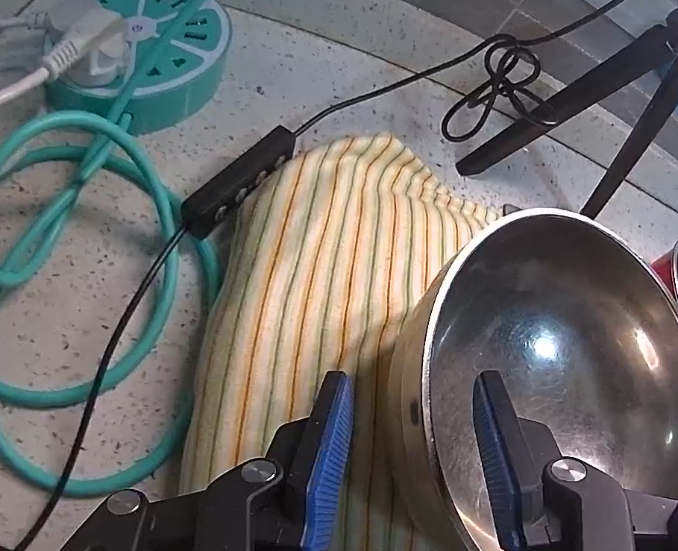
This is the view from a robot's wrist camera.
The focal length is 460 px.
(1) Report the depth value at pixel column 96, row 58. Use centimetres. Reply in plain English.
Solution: From the lens, pixel column 96, row 58 is about 18.3 centimetres away.
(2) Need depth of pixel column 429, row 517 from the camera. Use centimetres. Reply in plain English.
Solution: From where the picture was taken, pixel column 429, row 517 is about 11.3 centimetres away.
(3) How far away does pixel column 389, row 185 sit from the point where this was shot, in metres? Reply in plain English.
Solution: Pixel column 389, row 185 lies at roughly 0.231 metres from the camera.
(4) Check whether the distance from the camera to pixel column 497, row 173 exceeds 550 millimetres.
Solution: No
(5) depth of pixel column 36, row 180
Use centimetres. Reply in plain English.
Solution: Relative to the camera, pixel column 36, row 180 sits at a depth of 19.7 centimetres.
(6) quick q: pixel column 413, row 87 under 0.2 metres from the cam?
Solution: No
